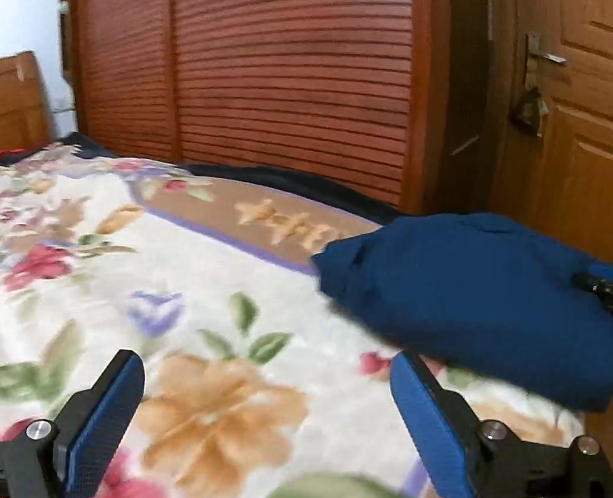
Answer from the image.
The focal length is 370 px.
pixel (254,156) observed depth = 0.775 meters
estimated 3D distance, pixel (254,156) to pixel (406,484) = 0.691 meters
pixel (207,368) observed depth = 0.332 meters
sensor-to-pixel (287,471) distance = 0.243 meters
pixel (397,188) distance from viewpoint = 0.614 meters
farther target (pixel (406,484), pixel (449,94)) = Pixel (449,94)
